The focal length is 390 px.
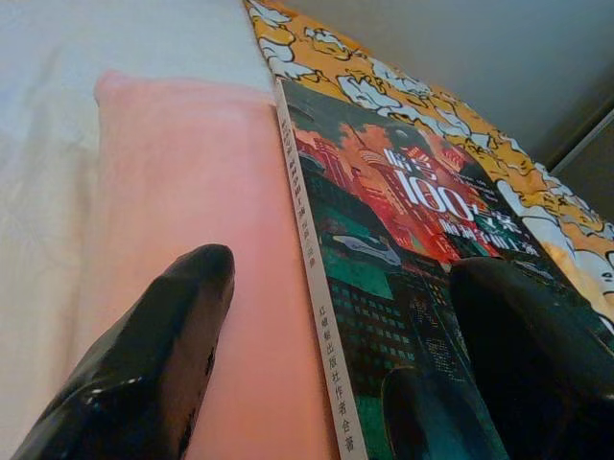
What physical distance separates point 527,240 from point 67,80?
1.343ft

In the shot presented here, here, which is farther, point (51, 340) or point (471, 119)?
point (471, 119)

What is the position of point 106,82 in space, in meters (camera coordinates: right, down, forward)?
(-0.128, -0.093, 0.243)

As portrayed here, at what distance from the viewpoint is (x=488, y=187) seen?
9.32 inches

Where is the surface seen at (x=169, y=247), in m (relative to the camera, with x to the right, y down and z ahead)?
(-0.051, 0.006, 0.139)

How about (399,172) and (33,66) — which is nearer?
(399,172)

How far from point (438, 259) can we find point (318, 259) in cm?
5.8

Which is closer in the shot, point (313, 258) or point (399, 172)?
point (313, 258)

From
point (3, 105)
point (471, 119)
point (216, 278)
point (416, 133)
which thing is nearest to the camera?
point (216, 278)

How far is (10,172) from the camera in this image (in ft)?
0.848

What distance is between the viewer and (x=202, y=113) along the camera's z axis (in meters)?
0.200

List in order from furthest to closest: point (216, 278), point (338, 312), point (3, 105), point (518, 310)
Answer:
1. point (3, 105)
2. point (338, 312)
3. point (216, 278)
4. point (518, 310)

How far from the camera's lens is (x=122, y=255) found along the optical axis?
14.0cm

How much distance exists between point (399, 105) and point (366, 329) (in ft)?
2.587

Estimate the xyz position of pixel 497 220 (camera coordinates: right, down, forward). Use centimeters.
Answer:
(10.0, -0.5, 20.8)

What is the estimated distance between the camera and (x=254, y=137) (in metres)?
0.186

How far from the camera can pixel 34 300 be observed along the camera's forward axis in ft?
0.675

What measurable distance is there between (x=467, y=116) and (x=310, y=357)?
1.130 meters

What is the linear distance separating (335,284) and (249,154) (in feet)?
0.271

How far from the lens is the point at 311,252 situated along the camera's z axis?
134 millimetres

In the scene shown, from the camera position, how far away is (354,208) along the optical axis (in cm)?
15.8

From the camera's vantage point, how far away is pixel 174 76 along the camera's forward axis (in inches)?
18.54

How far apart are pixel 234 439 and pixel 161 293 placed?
1.67 inches
